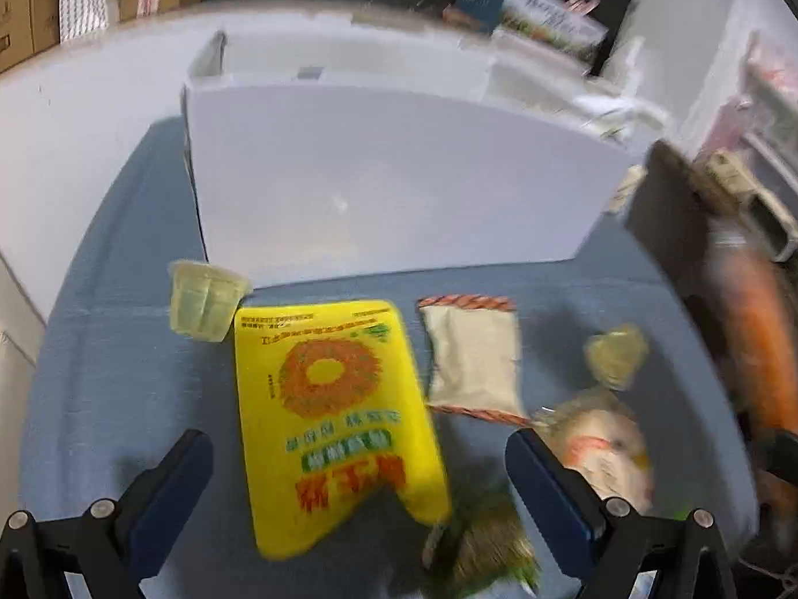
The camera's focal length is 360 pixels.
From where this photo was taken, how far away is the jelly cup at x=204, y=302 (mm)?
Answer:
Depth: 157 mm.
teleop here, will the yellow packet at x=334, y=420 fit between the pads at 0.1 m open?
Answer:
yep
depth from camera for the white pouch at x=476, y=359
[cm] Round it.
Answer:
I'd say 17 cm.
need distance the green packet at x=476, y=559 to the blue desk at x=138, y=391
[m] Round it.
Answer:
Around 0.16 m.
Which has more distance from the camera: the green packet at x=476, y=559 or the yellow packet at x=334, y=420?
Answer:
The yellow packet sits farther back.
